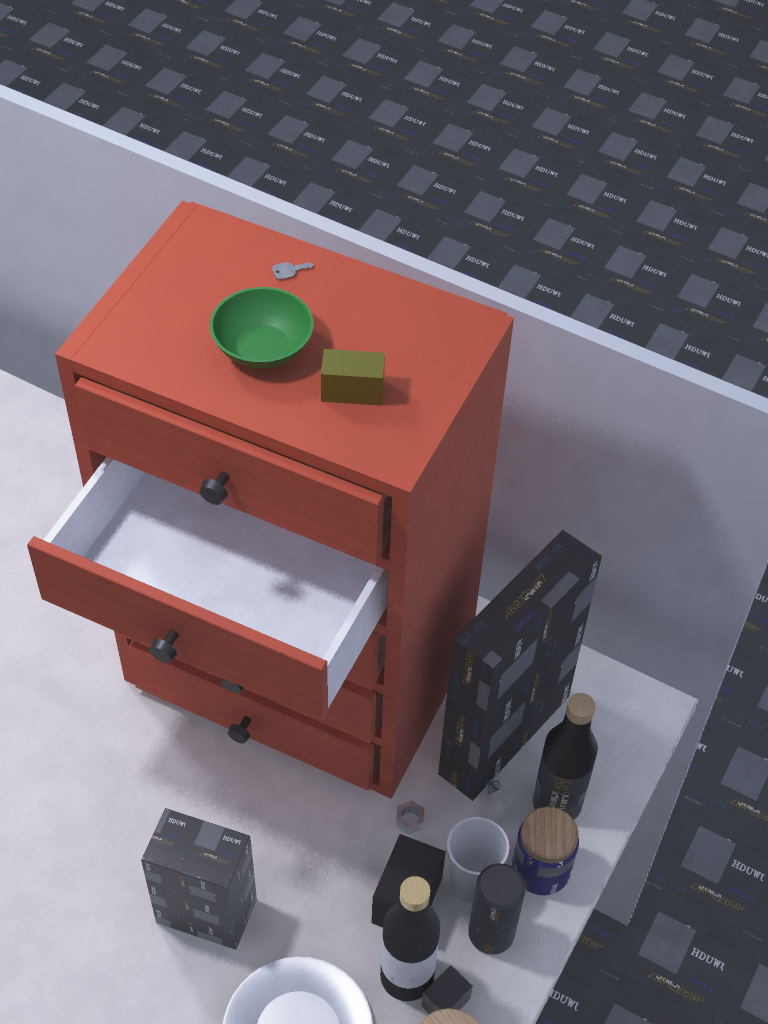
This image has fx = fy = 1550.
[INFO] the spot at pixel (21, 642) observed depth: 6.5 feet
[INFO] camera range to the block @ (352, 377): 4.6 feet
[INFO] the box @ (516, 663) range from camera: 5.5 feet
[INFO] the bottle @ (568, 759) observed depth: 5.7 feet
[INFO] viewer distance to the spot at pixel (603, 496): 6.3 feet
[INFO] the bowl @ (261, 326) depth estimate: 4.9 feet
